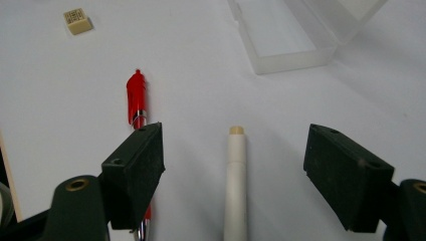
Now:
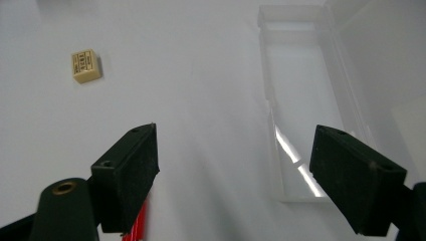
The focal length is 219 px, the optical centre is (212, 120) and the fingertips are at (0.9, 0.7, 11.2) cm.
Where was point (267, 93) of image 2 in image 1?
[235, 15]
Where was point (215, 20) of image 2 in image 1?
out of view
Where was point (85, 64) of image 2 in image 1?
[77, 17]
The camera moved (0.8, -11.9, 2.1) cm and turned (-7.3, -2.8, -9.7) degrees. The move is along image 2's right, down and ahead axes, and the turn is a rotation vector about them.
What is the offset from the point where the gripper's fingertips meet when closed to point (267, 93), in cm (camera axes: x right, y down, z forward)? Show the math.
In image 1: (235, 15)
Lens distortion: small
With the camera's turn undone = (235, 15) rotated by (7.3, 2.8, 9.7) degrees = (269, -16)
Disparity in y = -16 − 93 = -109 px
Pixels from centre = -16 − 120 = -136 px
Depth = (focal length × move down − pixels from centre × move ahead) / disparity = (219 × (-11.9) − (-136) × 2.1) / (-109) = (-2606.1 − (-285.6)) / (-109) = -2320.5 / (-109) = 21.3 cm
Right of the camera = (x − centre x) × depth / focal length = (267 − 212) × 21.3 / 219 = 5.3 cm
Down from the camera = (y − centre y) × depth / focal length = (93 − 120) × 21.3 / 219 = -2.6 cm
Offset = (right, down, depth) − fingertips = (5.3, -2.6, 21.3) − (0.9, 0.7, 11.2) = (4.4, -3.3, 10.1) cm
Between the fingers? no
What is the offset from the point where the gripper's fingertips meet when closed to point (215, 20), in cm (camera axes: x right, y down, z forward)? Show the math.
In image 1: out of view, so can't triangulate
Depth ≈ 27.0 cm
Right of the camera = (x − centre x) × depth / focal length = (215 − 212) × 27.0 / 219 = 0.4 cm
Down from the camera = (y − centre y) × depth / focal length = (20 − 120) × 27.0 / 219 = -12.3 cm
Offset = (right, down, depth) − fingertips = (0.4, -12.3, 27.0) − (0.9, 0.7, 11.2) = (-0.5, -13.0, 15.8) cm
Between the fingers? no
